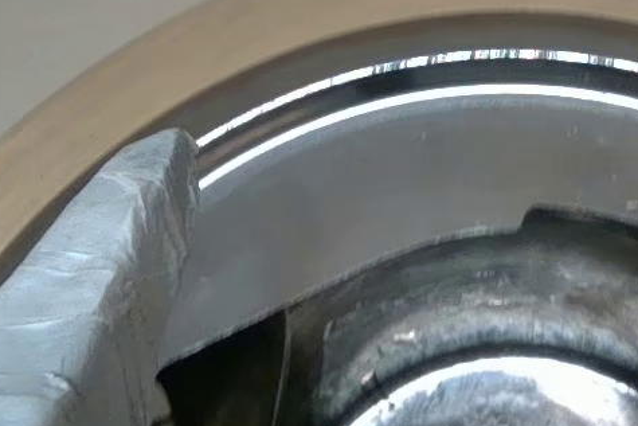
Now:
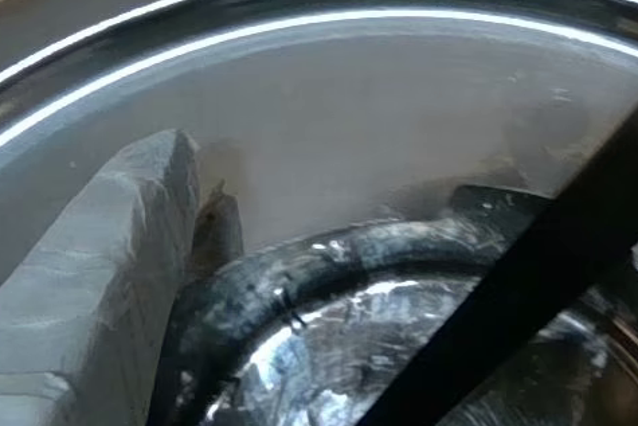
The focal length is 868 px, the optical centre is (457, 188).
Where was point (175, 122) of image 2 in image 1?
[337, 183]
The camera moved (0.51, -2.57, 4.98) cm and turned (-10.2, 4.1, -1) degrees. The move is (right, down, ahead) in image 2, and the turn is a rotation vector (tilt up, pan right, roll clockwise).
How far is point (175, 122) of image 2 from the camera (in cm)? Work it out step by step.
Same point in image 1: (337, 183)
Lens distortion: small
Without the rotation = (337, 183) rotated by (10.2, -4.1, 1) degrees = (272, 23)
Disparity in y = 23 - 122 = -99 px
Pixels from centre = 23 - 188 = -165 px
Depth = (focal length · move down - pixels from centre · move ahead) / disparity = (868 · (-2.57) - (-165) · 4.98) / (-99) = (-2230.76 - (-821.7)) / (-99) = -1409.06 / (-99) = 14.2 cm
